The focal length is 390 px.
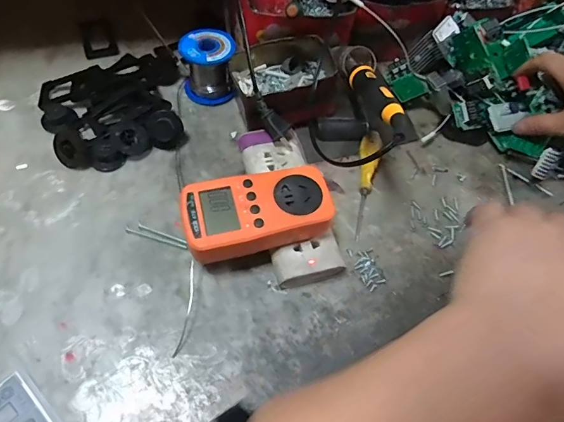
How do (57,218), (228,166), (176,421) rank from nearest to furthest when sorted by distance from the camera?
(176,421)
(57,218)
(228,166)

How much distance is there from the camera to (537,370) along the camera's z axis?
16.6 centimetres

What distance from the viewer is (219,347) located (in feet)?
1.078

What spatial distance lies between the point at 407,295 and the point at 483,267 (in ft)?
0.607

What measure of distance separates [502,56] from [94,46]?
1.662ft

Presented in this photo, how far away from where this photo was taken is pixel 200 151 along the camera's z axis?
0.438 meters

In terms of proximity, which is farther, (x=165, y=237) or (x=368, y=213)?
(x=368, y=213)

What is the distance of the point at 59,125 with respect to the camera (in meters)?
0.431

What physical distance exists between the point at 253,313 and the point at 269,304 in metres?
0.017

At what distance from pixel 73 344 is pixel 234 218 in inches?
6.68

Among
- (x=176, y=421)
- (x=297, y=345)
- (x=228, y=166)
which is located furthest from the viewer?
(x=228, y=166)

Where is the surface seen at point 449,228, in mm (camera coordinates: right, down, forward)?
(172, 18, 417)

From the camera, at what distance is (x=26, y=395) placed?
0.294 meters

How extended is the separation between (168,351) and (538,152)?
429 millimetres

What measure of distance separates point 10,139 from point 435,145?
1.583 ft

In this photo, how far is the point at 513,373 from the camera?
0.167 metres

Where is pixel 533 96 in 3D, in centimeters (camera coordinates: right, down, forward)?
(27.3, -12.5, 44.5)

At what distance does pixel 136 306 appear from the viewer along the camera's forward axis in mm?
340

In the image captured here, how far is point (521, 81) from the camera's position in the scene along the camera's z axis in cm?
43.9

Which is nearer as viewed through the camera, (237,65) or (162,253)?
(162,253)

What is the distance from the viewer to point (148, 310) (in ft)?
1.113

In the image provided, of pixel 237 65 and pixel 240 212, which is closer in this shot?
pixel 240 212

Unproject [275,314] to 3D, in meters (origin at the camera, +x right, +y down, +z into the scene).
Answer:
(-0.007, 0.092, 0.350)
